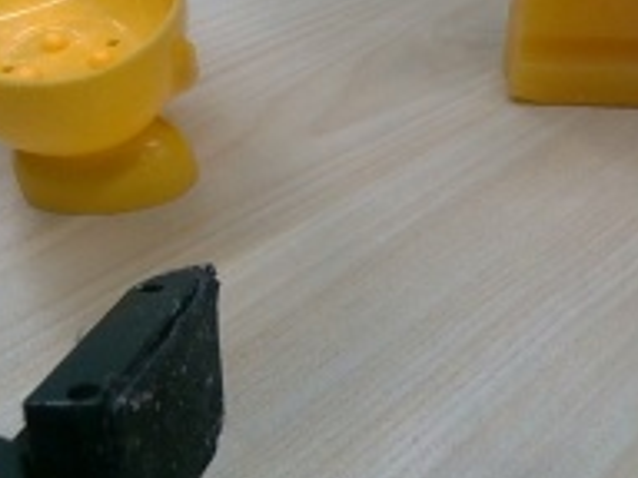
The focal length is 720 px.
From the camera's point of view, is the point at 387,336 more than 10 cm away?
Yes.
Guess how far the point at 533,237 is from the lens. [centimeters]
I'd say 20 cm.
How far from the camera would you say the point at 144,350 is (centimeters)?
It's about 8 cm away.
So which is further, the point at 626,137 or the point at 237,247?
The point at 626,137, I'd say.
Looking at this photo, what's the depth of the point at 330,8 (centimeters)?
The point at 330,8 sits about 31 cm away.
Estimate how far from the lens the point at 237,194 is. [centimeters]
Roughly 22 cm.
